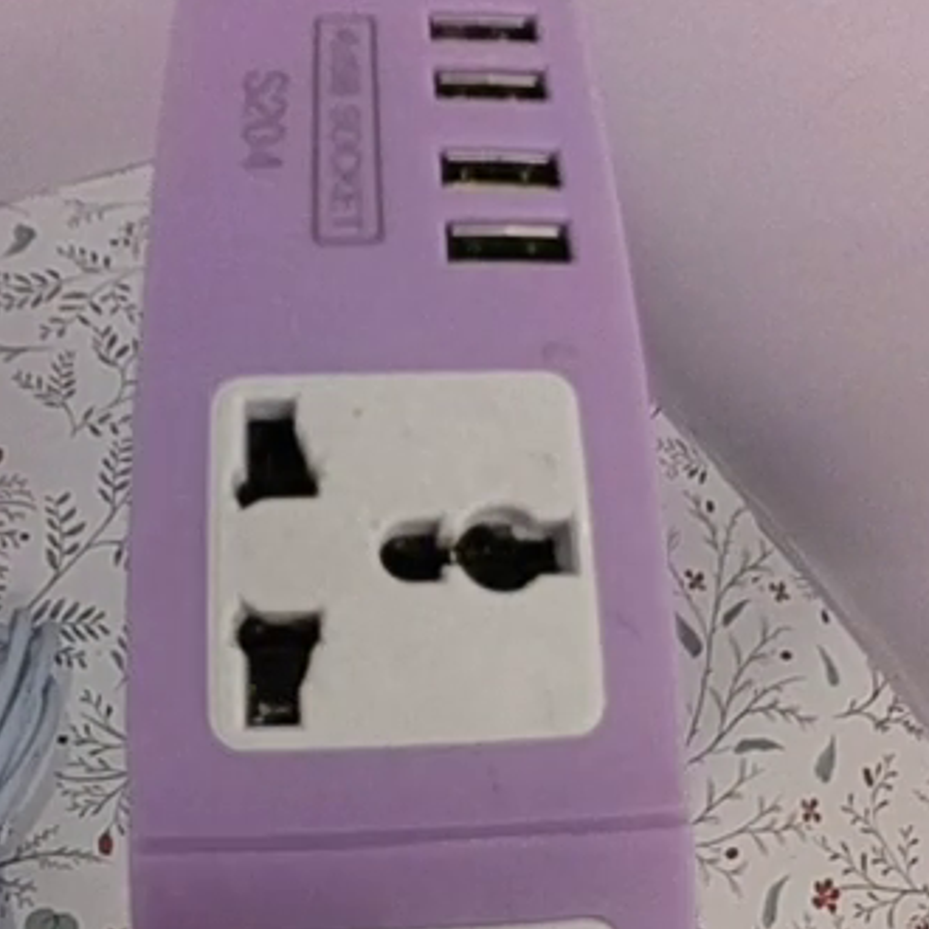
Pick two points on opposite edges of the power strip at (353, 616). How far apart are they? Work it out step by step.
True span ~ 4.5 cm
Endpoints: (132, 624), (664, 607)
Apparent span = sqrt((664 - 132)**2 + (624 - 607)**2) = 532 px
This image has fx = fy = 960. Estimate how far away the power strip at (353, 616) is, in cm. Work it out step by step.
Distance from the camera = focal length * true span / apparent span = 960 * 4.5 / 532 = 8.1 cm
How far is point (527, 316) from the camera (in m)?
0.087
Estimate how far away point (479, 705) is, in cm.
7.8
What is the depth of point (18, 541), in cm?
38.5
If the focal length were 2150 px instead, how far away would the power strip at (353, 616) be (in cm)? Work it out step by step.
Distance from the camera = focal length * true span / apparent span = 2150 * 4.5 / 532 = 18.2 cm
